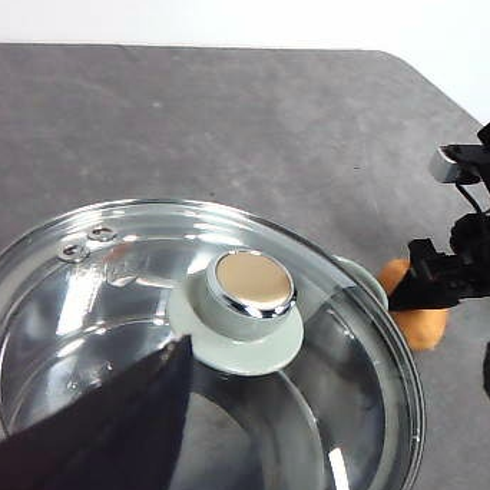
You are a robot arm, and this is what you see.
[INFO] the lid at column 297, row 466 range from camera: 16.8 inches
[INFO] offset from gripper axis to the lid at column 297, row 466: left 1.1 inches, down 8.9 inches
